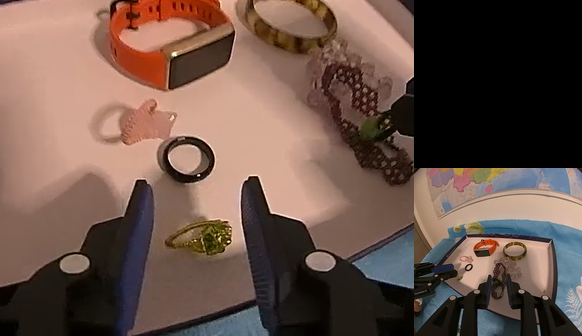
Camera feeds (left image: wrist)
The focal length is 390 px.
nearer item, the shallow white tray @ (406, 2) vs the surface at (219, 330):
surface at (219, 330)
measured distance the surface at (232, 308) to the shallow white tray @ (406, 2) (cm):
24.9
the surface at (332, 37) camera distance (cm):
22.4
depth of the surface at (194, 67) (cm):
18.3
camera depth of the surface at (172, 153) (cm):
17.0
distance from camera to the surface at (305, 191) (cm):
17.1
